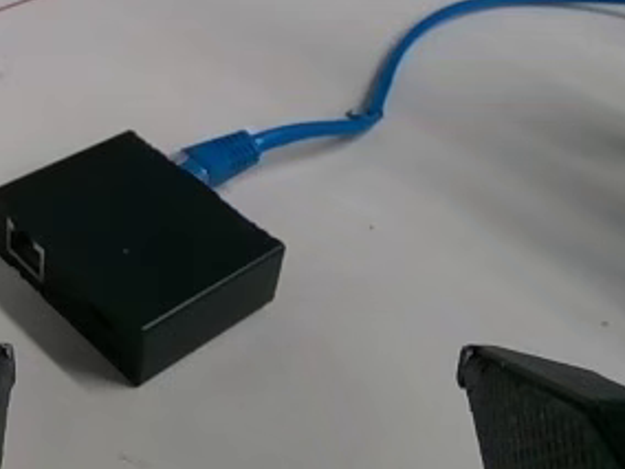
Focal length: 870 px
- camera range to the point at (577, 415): 8 cm
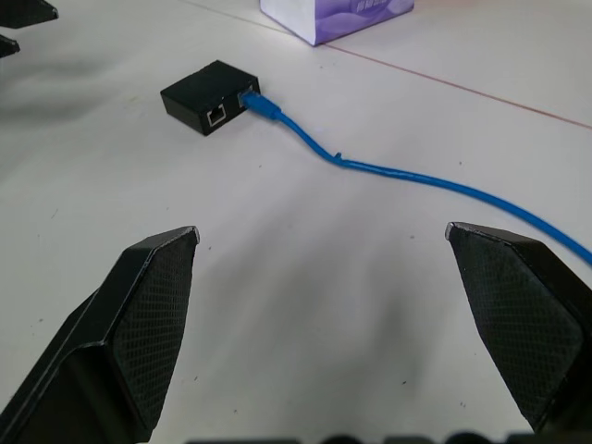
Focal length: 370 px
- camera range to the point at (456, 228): 10 cm
